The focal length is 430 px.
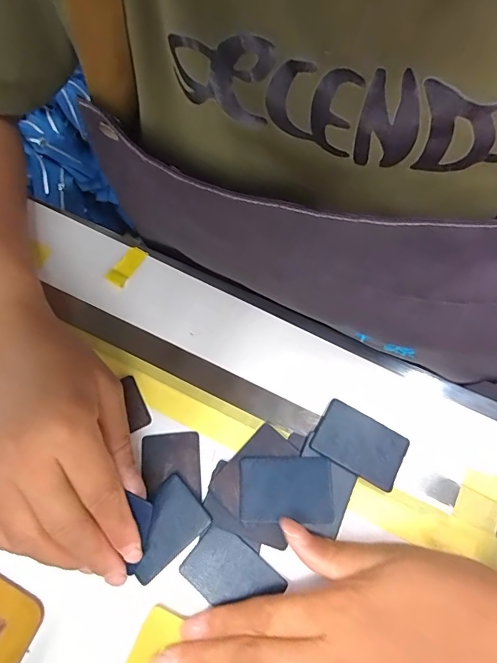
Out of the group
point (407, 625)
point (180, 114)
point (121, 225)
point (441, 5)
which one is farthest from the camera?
point (121, 225)

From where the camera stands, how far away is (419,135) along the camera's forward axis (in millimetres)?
174

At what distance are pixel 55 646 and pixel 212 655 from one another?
9.1cm

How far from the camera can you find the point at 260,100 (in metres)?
0.196

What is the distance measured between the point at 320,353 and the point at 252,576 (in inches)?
5.62

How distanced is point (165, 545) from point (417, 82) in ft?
0.835

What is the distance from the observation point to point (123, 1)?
19.2cm

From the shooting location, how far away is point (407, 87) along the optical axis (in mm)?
165

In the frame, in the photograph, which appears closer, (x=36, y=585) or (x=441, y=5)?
(x=441, y=5)

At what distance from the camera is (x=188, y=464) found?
257 millimetres

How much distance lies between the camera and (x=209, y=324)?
0.291 meters

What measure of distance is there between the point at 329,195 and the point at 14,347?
0.579ft

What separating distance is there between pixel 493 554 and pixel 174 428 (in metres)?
0.194

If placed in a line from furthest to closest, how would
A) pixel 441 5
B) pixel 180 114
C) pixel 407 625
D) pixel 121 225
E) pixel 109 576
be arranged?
pixel 121 225 → pixel 109 576 → pixel 180 114 → pixel 407 625 → pixel 441 5

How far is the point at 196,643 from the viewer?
214 mm

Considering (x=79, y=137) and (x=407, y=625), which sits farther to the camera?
(x=79, y=137)

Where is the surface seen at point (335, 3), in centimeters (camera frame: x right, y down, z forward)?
(3.1, -11.8, 15.5)

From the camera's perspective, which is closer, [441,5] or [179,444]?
[441,5]

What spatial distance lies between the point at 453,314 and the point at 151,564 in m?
0.210

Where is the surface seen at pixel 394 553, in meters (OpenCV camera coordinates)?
(0.073, 0.110, 0.213)

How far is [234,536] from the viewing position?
0.796ft

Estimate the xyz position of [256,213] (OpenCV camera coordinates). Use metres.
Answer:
(0.004, -0.055, 0.199)

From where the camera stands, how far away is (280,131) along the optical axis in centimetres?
20.3
